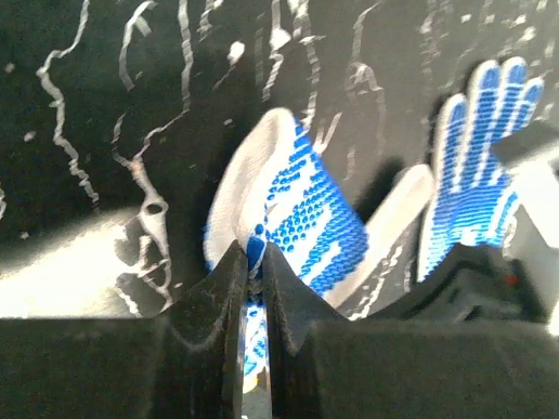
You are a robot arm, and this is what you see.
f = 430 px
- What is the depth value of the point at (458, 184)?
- 29.2 cm.
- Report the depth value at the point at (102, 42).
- 12.7 cm.
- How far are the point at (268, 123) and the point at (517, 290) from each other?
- 12.0 cm.
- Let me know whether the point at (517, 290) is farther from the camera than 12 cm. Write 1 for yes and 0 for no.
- 1
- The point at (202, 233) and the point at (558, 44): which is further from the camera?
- The point at (558, 44).
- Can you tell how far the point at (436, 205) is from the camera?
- 28.2 cm.
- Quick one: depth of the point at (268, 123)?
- 16.8 cm.
